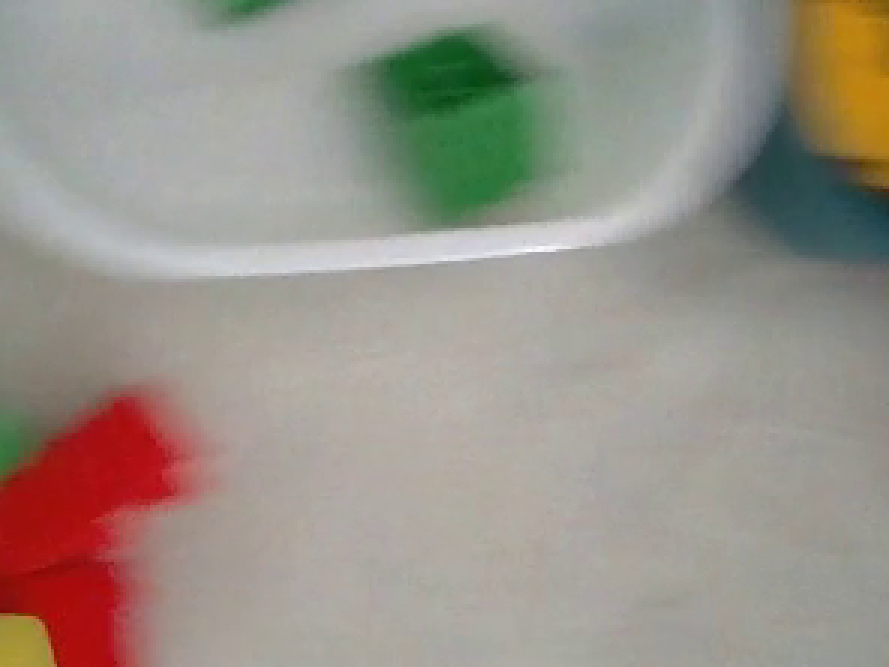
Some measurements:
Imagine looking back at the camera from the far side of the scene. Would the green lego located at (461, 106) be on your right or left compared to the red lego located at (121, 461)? left
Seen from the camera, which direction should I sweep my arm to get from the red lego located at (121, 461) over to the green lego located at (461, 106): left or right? right
